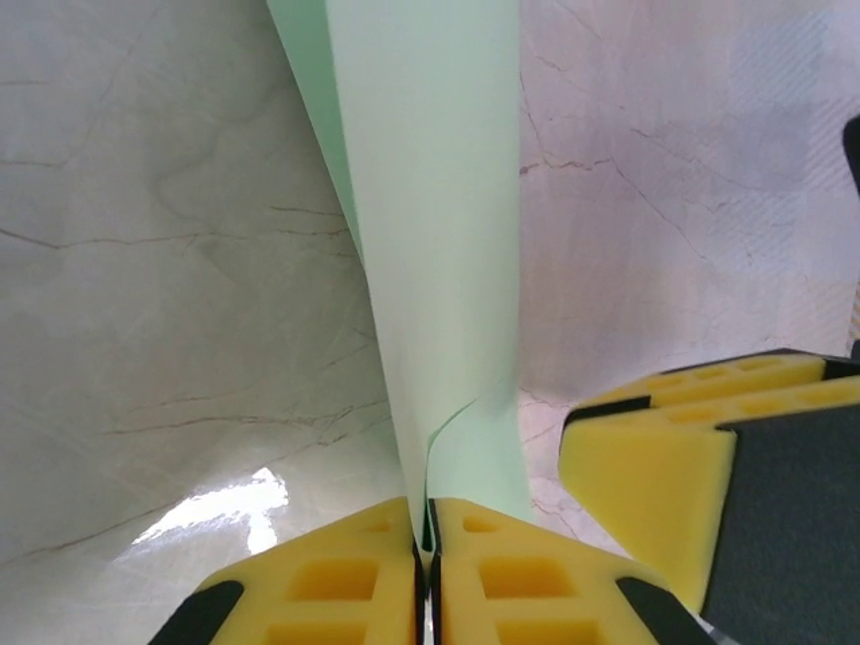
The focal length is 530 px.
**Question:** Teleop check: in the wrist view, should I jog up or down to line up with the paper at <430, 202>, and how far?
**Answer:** up: 1.7 inches

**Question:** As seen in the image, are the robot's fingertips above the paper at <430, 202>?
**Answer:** no

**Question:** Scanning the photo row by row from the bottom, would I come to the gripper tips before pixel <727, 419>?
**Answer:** yes

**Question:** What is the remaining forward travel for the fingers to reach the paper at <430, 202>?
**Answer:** 2.4 inches

